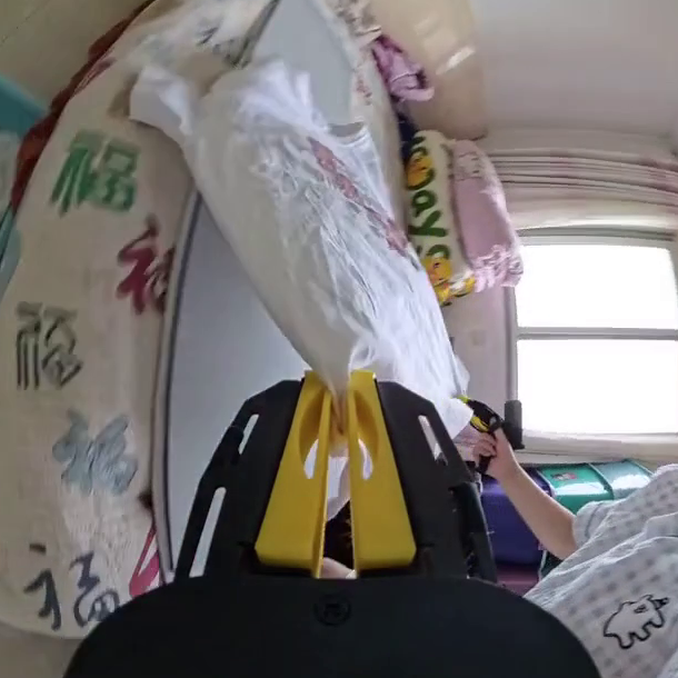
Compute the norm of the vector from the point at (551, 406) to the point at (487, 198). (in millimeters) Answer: 1479
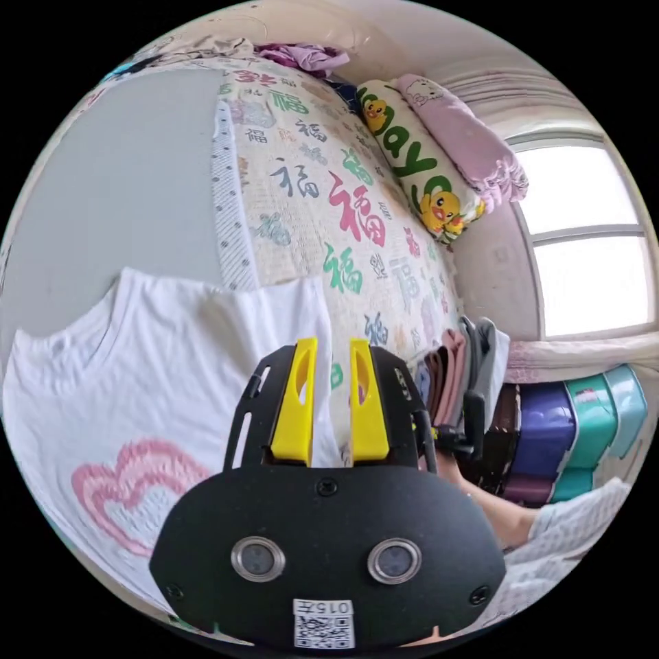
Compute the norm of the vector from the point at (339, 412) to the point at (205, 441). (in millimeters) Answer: 238
